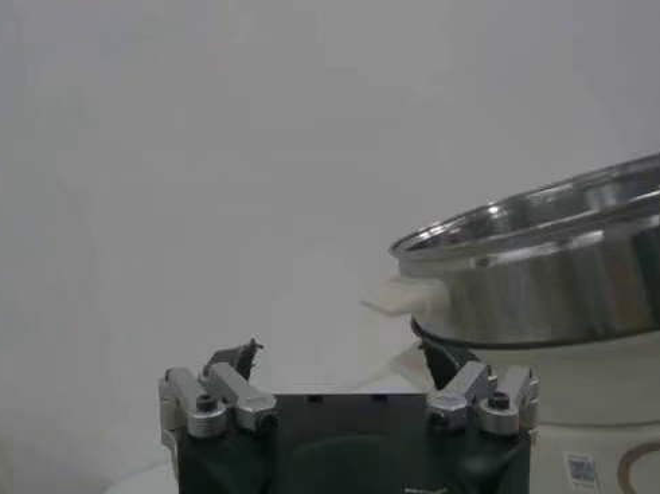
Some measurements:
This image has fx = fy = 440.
(1) Quick one: depth of the surface at 612,387 in cm? Answer in JSON.
Solution: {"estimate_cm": 25.3}
(2) From the camera's point of view, is the surface at 24,273 more than 100 centimeters away? Answer in JSON.
Solution: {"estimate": false}
(3) Is it the case that the surface at 446,295 lies farther from the camera than the surface at 535,274? Answer in JSON.
Solution: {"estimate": true}
(4) farther from camera: the surface at 436,110 than the surface at 580,253? Answer in JSON.
Solution: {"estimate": true}
(5) What's the z-distance of the surface at 351,102 from the camera in cm? Answer in JSON.
Solution: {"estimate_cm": 67.9}
